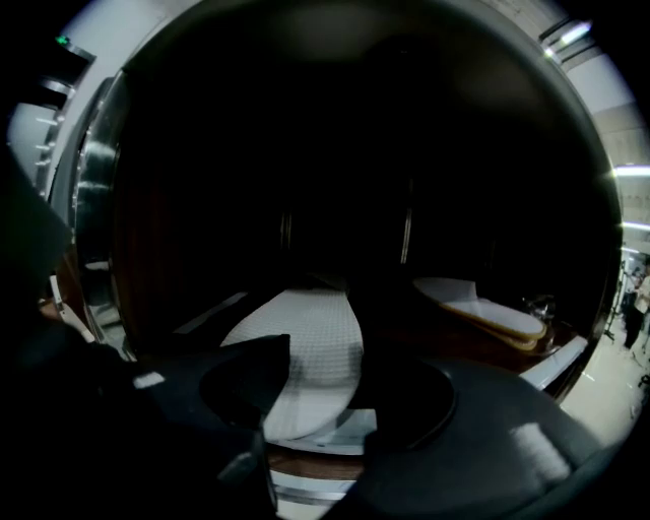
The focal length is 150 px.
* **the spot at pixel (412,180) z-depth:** 39.9 cm.
